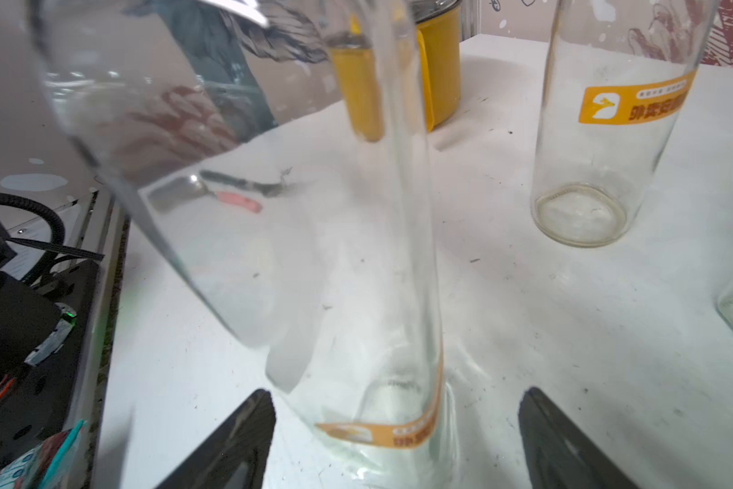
Query: Teleop check: in the wrist view, should I jog up or down to line up with the orange label at pixel <632, 104>, and how far? Give it in cm.
Result: up by 7.2 cm
Query: How far must you still advance to be level with the orange label at pixel <632, 104>? Give it in cm.
Result: approximately 10.7 cm
Query: Does the orange label at pixel <632, 104> lie on the left-hand or right-hand side of the gripper?
Result: right
